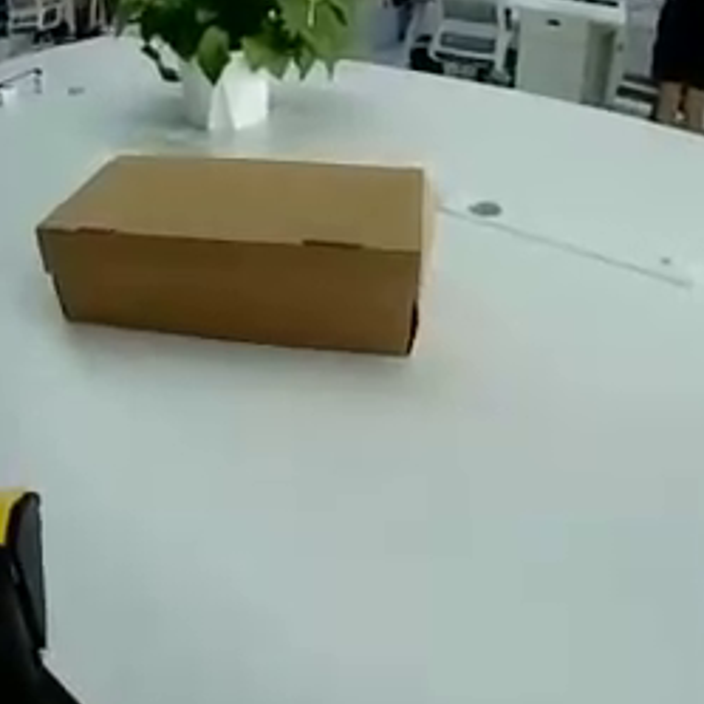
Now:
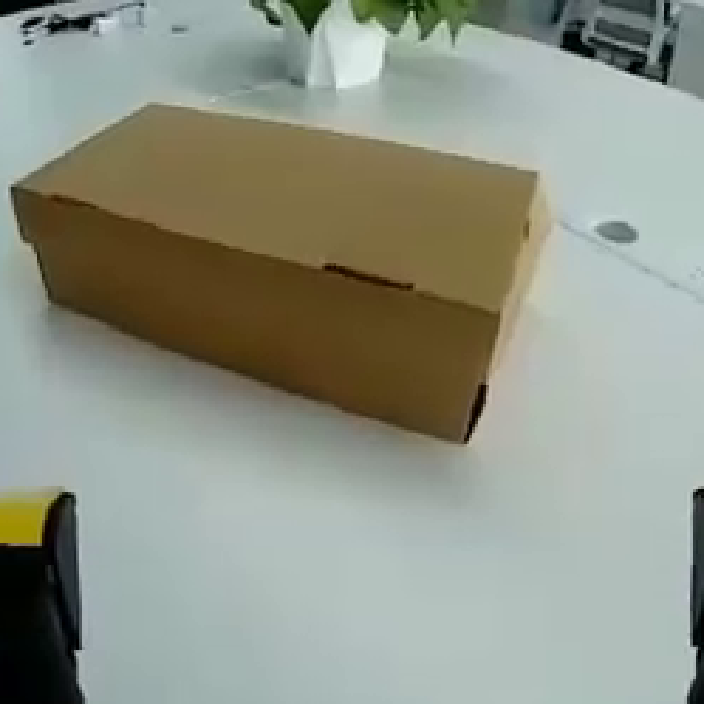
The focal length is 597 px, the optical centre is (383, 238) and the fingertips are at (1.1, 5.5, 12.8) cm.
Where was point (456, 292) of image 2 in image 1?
[393, 245]
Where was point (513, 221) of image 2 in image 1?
[416, 202]
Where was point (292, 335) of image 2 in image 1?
[277, 298]
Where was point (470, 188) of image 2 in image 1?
[376, 184]
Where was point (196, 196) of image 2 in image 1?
[193, 216]
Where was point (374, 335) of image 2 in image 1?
[332, 288]
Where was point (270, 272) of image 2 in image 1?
[260, 256]
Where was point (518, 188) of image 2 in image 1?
[411, 180]
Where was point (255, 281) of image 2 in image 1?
[241, 267]
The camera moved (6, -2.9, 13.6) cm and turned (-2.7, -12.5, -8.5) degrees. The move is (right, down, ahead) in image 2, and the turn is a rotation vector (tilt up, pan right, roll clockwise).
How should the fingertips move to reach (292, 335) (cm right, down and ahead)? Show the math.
Same point in image 1: (277, 298)
Lens distortion: small
Without the rotation = (277, 298) rotated by (2.7, 12.5, 8.5) degrees = (403, 263)
Shift in x = 403 − 292 = 111 px
Pixels from centre = 403 − 383 = 20 px
Depth = (focal length × move right − pixels from centre × move ahead) / shift = (597 × 6 − 20 × 13.6) / 111 = (3582 − 272) / 111 = 3310 / 111 = 29.8 cm
Right of the camera = (x − centre x) × depth / focal length = (292 − 383) × 29.8 / 597 = -4.5 cm
Down from the camera = (y − centre y) × depth / focal length = (335 − 238) × 29.8 / 597 = 4.8 cm
Offset = (right, down, depth) − fingertips = (-4.5, 4.8, 29.8) − (1.1, 5.5, 12.8) = (-5.6, -0.7, 17.0) cm
Between the fingers? no
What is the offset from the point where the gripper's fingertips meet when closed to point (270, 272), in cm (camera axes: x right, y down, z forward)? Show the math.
Same point in image 1: (260, 256)
Lens distortion: small
Without the rotation = (260, 256) rotated by (2.7, 12.5, 8.5) degrees = (392, 219)
Shift in x = 392 − 270 = 122 px
Pixels from centre = 392 − 383 = 9 px
Depth = (focal length × move right − pixels from centre × move ahead) / shift = (597 × 6 − 9 × 13.6) / 122 = (3582 − 122.4) / 122 = 3459.6 / 122 = 28.4 cm
Right of the camera = (x − centre x) × depth / focal length = (270 − 383) × 28.4 / 597 = -5.4 cm
Down from the camera = (y − centre y) × depth / focal length = (272 − 238) × 28.4 / 597 = 1.6 cm
Offset = (right, down, depth) − fingertips = (-5.4, 1.6, 28.4) − (1.1, 5.5, 12.8) = (-6.5, -3.9, 15.6) cm
Between the fingers? no
